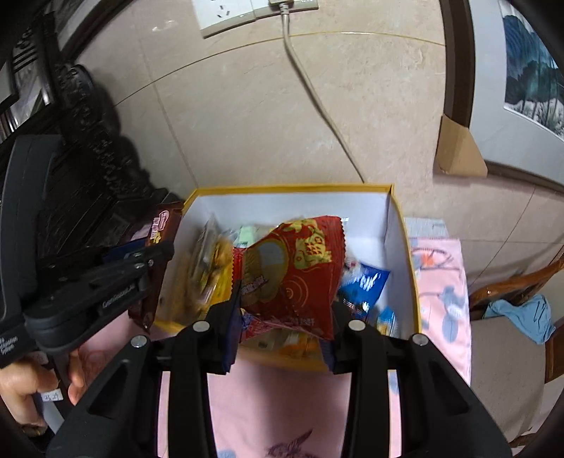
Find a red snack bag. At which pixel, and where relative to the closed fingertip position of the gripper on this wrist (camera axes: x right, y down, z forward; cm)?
(292, 271), offset (0.4, -2.0, -4.0)

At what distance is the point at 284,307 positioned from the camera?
8.8cm

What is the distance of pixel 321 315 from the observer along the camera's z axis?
0.079 metres

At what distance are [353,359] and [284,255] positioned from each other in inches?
2.06

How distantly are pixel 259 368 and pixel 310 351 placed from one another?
0.322 feet

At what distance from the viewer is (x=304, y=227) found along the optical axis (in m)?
0.098

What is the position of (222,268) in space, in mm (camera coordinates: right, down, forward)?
(-84, 56, 311)

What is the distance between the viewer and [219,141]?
0.358 m

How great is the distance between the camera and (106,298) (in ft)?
0.247

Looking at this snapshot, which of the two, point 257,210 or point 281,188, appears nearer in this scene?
point 281,188

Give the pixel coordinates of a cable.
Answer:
(315, 96)

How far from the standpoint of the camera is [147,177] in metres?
0.465

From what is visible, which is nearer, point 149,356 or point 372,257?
point 149,356

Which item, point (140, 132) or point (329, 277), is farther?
point (140, 132)

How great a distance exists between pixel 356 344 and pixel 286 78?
320 mm

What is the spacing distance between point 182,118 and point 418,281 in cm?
49.4

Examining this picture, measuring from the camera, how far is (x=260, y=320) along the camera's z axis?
9.9 centimetres

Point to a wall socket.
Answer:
(225,13)

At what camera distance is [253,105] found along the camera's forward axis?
296mm

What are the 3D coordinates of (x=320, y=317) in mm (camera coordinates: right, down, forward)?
(16, 34, 79)
